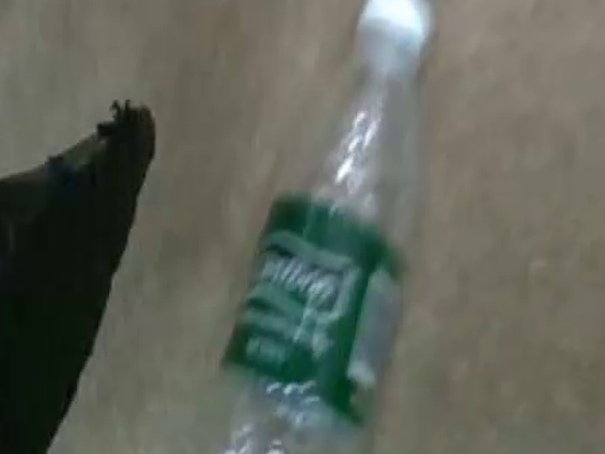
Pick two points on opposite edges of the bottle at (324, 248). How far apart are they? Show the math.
True size: about 5.5 cm
Opposite edges: (263, 233), (403, 268)
Size in pixels = sqrt((403 - 263)^2 + (268 - 233)^2) = 144 px
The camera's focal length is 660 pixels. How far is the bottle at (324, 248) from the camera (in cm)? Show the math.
Distance from the camera = focal length * true size / size in pixels = 660 * 5.5 / 144 = 25.2 cm
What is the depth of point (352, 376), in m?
0.235
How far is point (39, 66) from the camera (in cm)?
33.2
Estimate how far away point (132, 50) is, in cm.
33.3
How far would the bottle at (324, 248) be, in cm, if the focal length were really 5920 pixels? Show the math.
Distance from the camera = focal length * true size / size in pixels = 5920 * 5.5 / 144 = 226.1 cm
